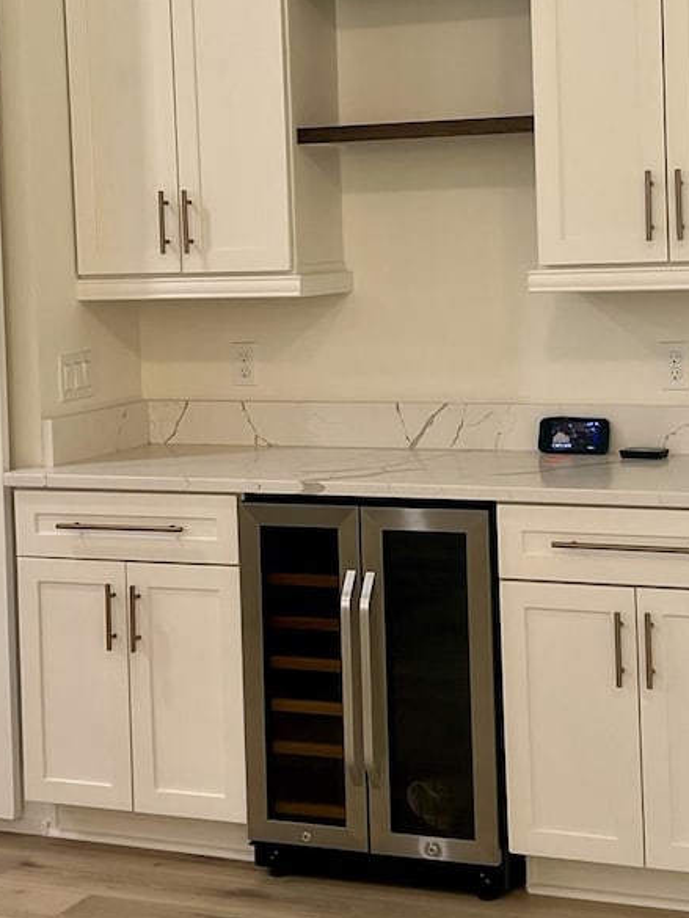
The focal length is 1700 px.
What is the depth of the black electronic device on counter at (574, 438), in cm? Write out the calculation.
Edge pixels: (537, 435), (610, 437)
Real size ≈ 17.0 cm
Size in the image = √((610 - 537)² + (437 - 435)²) = 73 px
Depth = focal length · real size / size in the image = 1700 · 17.0 / 73 = 395.9 cm
